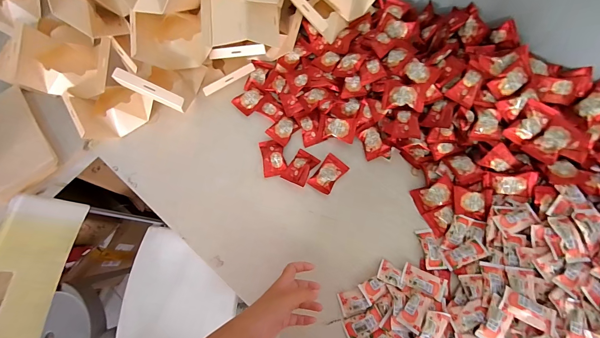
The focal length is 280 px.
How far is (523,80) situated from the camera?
0.512 m

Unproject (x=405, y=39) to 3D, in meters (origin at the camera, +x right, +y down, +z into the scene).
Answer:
(0.223, -0.273, 0.592)

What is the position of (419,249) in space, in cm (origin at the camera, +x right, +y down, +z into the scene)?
(23.0, 15.4, 53.9)

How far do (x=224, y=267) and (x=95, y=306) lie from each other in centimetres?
59.6

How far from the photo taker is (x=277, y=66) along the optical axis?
0.663 metres

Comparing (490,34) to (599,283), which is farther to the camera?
(490,34)

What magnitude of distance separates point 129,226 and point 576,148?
130.0cm

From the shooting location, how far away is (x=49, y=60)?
0.595m

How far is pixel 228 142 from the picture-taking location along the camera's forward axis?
617 millimetres

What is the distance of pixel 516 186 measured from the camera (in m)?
0.519

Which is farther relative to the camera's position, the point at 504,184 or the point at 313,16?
the point at 313,16

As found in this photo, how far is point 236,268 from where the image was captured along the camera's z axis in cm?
55.1

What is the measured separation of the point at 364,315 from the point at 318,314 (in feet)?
0.272

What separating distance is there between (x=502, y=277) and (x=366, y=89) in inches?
16.81

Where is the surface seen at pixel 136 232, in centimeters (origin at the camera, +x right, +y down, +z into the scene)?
(-65.1, 25.3, 111.5)

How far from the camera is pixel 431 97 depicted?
550 mm

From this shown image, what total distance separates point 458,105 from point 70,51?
82.0 centimetres

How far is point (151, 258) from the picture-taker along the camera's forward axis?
83.5cm

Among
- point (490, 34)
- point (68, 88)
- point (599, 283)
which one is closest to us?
point (599, 283)

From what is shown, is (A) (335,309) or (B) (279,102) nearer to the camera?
(A) (335,309)

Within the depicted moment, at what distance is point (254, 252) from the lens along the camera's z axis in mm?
562

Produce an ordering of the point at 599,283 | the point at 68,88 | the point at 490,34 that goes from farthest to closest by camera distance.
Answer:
the point at 68,88
the point at 490,34
the point at 599,283

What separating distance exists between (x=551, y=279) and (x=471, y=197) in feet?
0.558
